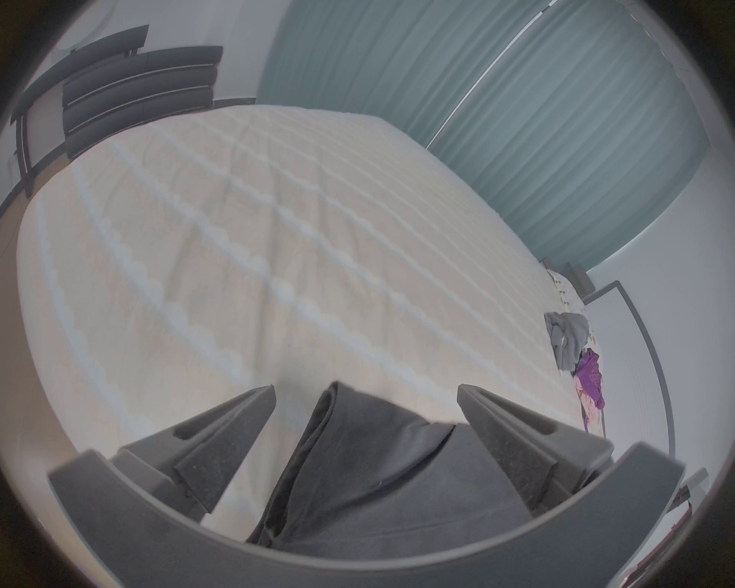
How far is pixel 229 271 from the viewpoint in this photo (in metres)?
0.151

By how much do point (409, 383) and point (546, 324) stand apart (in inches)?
24.88

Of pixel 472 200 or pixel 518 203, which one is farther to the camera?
pixel 518 203

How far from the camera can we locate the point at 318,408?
135 mm

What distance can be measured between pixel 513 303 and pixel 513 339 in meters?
0.131

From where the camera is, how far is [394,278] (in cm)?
24.6

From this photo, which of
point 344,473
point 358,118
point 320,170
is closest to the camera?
point 344,473

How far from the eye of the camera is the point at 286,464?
10.4 centimetres

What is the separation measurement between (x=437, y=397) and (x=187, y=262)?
10.70 inches

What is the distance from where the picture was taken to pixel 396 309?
0.729 ft

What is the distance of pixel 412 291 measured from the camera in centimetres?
25.0

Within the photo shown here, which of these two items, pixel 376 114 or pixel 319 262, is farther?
pixel 376 114

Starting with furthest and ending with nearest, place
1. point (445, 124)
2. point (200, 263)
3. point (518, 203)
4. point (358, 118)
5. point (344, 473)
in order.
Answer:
1. point (518, 203)
2. point (445, 124)
3. point (358, 118)
4. point (200, 263)
5. point (344, 473)

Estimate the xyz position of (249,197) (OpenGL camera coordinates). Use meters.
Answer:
(-0.137, 0.113, -0.197)

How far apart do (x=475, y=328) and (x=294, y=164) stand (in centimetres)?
38.4

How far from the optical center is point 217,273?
0.144m

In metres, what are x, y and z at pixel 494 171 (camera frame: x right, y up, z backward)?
(0.878, 0.839, -1.082)

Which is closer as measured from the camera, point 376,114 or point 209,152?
point 209,152

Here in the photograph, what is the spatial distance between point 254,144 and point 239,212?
0.183m

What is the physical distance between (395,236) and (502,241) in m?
0.606

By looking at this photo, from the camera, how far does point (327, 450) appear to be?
0.120 meters

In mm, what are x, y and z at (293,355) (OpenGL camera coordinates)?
(-57, -49, -147)

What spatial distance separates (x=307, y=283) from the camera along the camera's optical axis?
184 millimetres
